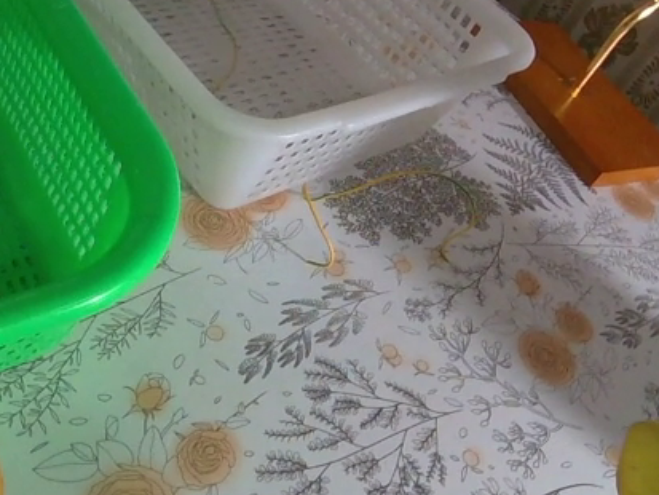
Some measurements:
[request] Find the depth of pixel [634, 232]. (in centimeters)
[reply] About 50.8 cm from the camera.
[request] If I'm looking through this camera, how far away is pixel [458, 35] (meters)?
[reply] 0.448 m.
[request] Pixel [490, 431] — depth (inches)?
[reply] Its depth is about 13.5 in.
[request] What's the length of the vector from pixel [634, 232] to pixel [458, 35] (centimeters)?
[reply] Straight line: 21.4 cm.
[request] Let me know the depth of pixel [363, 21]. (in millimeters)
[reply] 503 mm from the camera.
